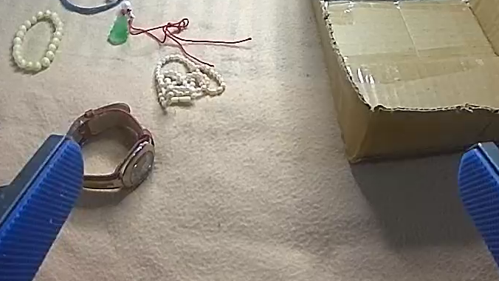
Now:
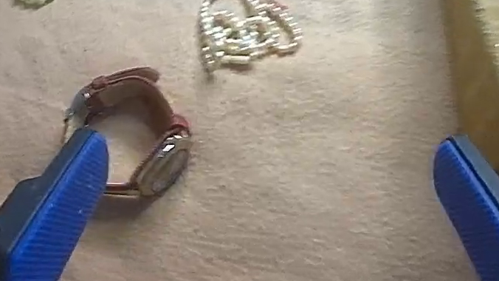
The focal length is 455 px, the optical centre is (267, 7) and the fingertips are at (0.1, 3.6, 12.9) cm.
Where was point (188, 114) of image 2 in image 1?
[152, 133]
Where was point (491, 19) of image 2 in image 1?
[358, 62]
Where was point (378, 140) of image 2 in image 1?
[283, 144]
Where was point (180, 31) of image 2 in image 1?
[141, 85]
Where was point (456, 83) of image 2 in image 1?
[336, 105]
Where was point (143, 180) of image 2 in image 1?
[124, 172]
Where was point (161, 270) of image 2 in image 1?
[139, 238]
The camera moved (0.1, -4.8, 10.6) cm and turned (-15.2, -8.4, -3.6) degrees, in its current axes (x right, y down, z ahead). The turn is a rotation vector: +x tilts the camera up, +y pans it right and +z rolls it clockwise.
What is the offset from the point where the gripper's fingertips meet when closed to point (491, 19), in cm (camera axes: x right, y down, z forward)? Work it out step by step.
Same point in image 1: (358, 62)
Lens distortion: significant, but it mostly cancels in the depth
Corrected for the turn = (358, 62) rotated by (15.2, 8.4, 3.6) degrees = (431, -52)
Parallax in y = -52 - 19 = -71 px
Pixels from centre = -52 - 7 = -59 px
Depth = (focal length * move down - pixels from centre * move ahead) / parallax = (455 * (-4.8) - (-59) * 10.6) / (-71) = (-2184 - (-625.4)) / (-71) = -1558.6 / (-71) = 22.0 cm
Right of the camera ≈ 11.9 cm
Down from the camera ≈ 0.6 cm
Offset = (right, down, depth) - fingertips = (11.9, 0.6, 22.0) - (0.1, 3.6, 12.9) = (11.8, -3.0, 9.1) cm
Between the fingers? no
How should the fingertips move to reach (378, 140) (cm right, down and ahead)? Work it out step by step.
Same point in image 1: (283, 144)
Lens distortion: small
Corrected for the turn = (283, 144) rotated by (15.2, 8.4, 3.6) degrees = (344, 23)
Parallax in y = 23 - 140 = -117 px
Pixels from centre = 23 - 7 = 16 px
Depth = (focal length * move down - pixels from centre * move ahead) / parallax = (455 * (-4.8) - 16 * 10.6) / (-117) = (-2184 - 169.6) / (-117) = -2353.6 / (-117) = 20.1 cm
Right of the camera ≈ 5.2 cm
Down from the camera ≈ 6.2 cm
Offset = (right, down, depth) - fingertips = (5.2, 6.2, 20.1) - (0.1, 3.6, 12.9) = (5.1, 2.6, 7.2) cm
Between the fingers? no
